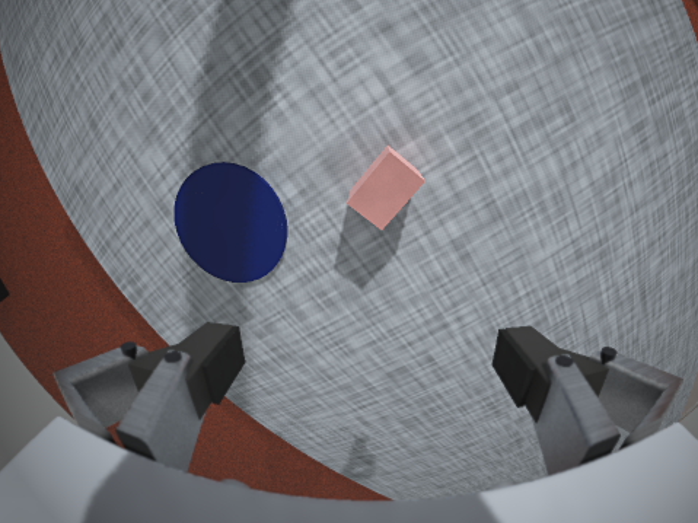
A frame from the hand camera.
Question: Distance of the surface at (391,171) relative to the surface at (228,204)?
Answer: 11.7 cm.

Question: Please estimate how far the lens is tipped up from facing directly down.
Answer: 28 deg.

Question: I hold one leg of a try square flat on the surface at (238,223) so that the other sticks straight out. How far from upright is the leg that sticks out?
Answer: 0 deg.

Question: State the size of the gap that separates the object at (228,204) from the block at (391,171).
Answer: 4.8 cm.

